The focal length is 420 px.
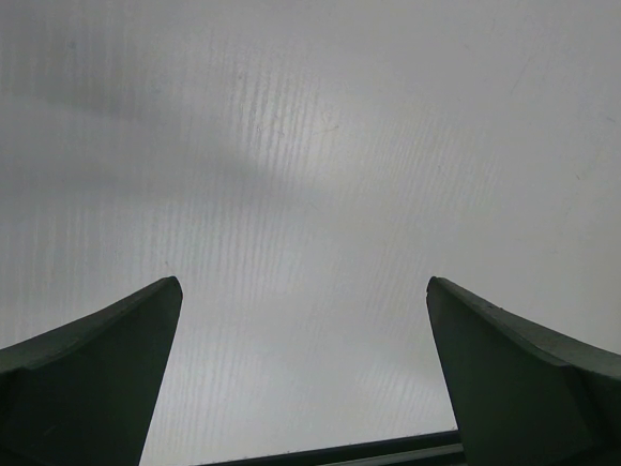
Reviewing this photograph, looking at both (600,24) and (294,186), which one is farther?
(600,24)

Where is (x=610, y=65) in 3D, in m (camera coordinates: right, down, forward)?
(0.192, -0.107, 0.269)

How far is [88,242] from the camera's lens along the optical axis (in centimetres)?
18.8

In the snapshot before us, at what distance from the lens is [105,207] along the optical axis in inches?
7.32

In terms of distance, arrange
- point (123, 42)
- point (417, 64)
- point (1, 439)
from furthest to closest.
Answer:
point (417, 64)
point (123, 42)
point (1, 439)

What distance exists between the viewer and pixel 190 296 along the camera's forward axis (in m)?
0.216

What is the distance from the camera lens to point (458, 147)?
0.809 ft

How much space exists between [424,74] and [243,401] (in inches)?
8.44

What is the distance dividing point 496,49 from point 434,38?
0.042 metres

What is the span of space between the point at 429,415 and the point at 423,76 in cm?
25.3

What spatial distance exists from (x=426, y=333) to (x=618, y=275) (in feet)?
0.648

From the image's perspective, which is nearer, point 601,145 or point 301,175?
point 301,175

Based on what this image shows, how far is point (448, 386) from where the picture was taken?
130mm

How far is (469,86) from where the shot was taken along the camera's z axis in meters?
0.235

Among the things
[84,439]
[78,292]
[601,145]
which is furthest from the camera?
[601,145]

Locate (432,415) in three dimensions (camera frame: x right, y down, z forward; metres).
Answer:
(0.096, 0.145, 0.331)

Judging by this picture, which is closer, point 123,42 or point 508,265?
point 123,42

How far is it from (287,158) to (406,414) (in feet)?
0.730

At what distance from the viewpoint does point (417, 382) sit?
0.309 meters

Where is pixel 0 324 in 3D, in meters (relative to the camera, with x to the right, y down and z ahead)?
(-0.140, 0.041, 0.186)

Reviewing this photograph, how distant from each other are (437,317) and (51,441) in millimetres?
110

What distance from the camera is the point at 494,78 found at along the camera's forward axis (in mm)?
239

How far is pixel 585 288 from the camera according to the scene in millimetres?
347
